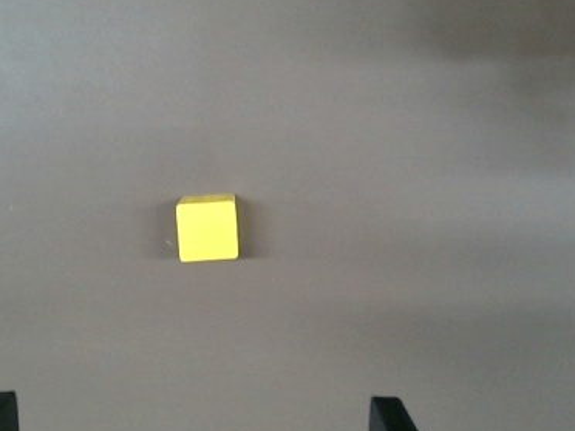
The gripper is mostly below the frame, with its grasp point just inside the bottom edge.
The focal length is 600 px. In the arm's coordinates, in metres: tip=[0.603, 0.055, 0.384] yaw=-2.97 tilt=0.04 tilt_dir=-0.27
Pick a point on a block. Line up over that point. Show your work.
Block: at (206, 227)
Going straight down, the gripper lands at: (238, 226)
Gap right in the picture ≈ -0.027 m
Gap up in the picture ≈ -0.001 m
Picture right, in the arm's axes = (cos(yaw), sin(yaw)) = (cos(-2.97), sin(-2.97)) = (-0.985, -0.171)
Picture up, in the arm's axes = (-sin(yaw), cos(yaw)) = (0.171, -0.985)
Move = gap right × picture right + gap up × picture up = -0.027 × (-0.985, -0.171) + (-0.001) × (0.171, -0.985) = (0.026, 0.006) m
Goal = tip + move = (0.603, 0.055) + (0.026, 0.006) = (0.629, 0.061) m
Length of the move = √(0.026² + 0.006²) = 0.027 m
Lined up before the move (within 0.02 m)? 0.027 ≥ 0.02, so no
